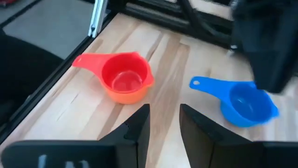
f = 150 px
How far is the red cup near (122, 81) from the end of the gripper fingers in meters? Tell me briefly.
Distance is 0.191 m.

